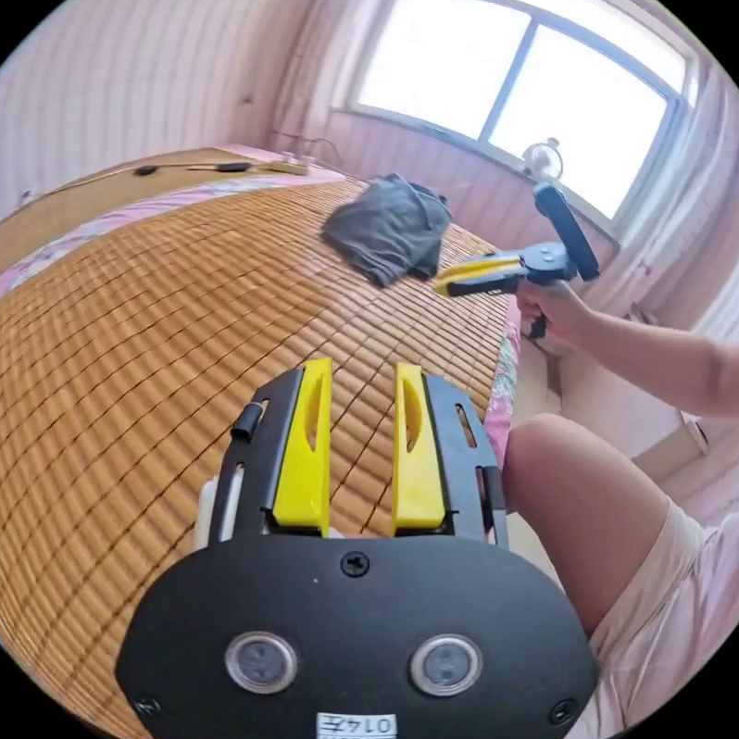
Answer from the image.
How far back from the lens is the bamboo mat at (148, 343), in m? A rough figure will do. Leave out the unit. 0.31
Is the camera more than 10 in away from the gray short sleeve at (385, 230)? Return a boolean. true
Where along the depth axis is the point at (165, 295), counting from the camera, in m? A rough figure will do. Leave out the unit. 0.37
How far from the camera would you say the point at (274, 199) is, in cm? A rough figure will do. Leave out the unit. 78
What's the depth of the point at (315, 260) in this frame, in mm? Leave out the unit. 567
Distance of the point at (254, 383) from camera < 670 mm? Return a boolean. true
